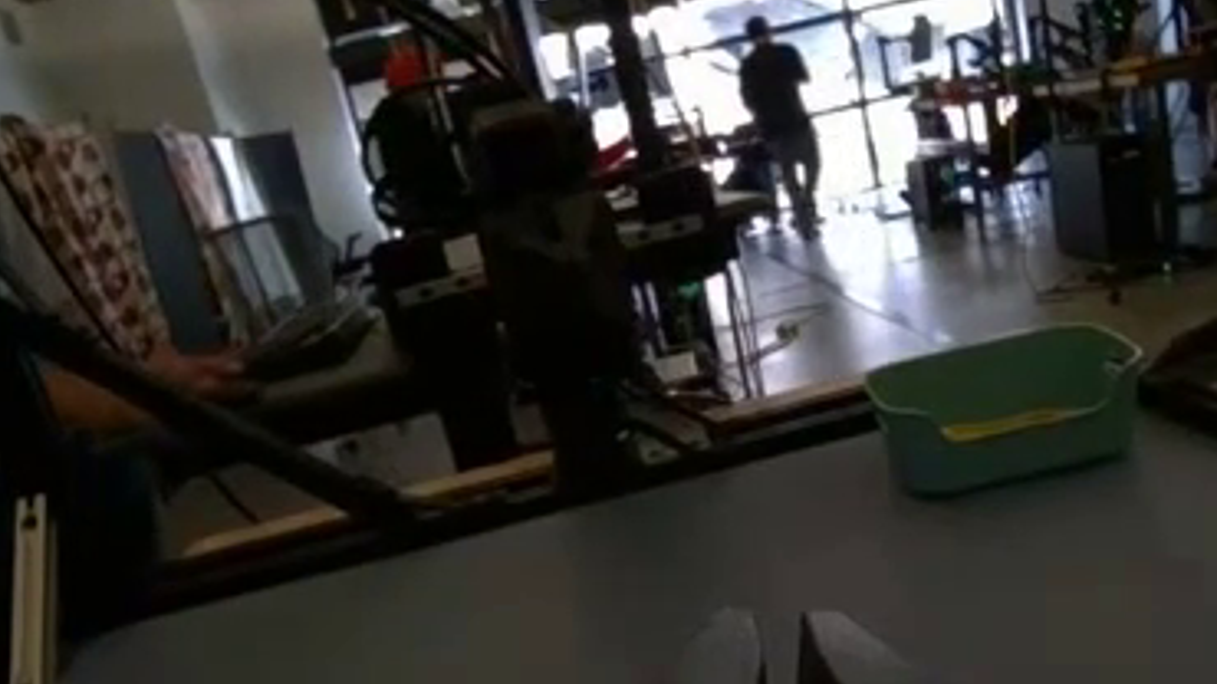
Input: Tell me the width of the teal basket in the real world. I need it in cm.
Output: Around 14.8 cm, I'd say.
